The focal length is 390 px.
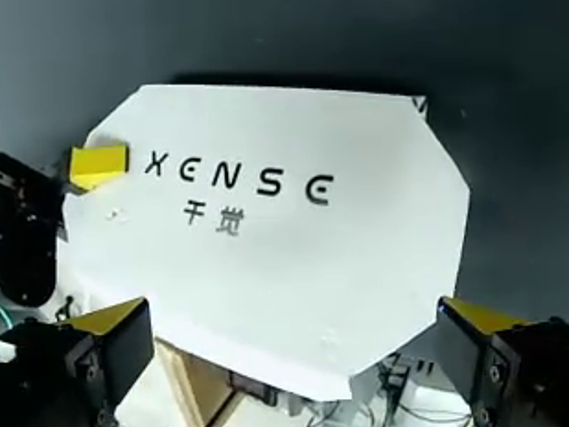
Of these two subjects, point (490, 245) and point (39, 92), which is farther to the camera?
point (39, 92)

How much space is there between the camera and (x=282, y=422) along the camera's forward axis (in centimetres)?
197.3

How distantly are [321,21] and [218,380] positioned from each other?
1.478 metres

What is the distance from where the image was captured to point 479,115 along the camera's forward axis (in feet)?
0.666

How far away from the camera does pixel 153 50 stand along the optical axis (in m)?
0.284

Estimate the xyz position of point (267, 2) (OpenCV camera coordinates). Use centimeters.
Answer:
(-1.2, -13.7, 22.7)

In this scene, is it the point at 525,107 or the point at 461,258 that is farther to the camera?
the point at 461,258

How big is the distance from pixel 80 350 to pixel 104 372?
0.49 inches

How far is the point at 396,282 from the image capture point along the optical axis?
16.1cm

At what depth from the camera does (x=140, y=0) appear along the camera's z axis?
26.8cm

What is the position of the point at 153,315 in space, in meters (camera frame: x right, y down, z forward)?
(-0.070, 0.056, 0.195)

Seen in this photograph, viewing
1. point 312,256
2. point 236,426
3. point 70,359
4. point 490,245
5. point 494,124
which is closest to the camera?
point 70,359

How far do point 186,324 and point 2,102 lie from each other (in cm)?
49.7

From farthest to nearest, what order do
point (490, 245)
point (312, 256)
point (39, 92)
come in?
point (39, 92)
point (490, 245)
point (312, 256)

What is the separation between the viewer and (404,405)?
1025 mm

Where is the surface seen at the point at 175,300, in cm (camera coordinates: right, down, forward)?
(-5.5, 4.5, 18.9)

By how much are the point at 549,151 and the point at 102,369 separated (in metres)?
0.241

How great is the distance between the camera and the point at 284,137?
8.05 inches

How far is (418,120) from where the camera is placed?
0.185 m

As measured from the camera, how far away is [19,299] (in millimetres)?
233

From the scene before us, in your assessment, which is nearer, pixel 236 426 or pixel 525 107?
pixel 525 107

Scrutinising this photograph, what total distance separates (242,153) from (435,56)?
4.92 inches
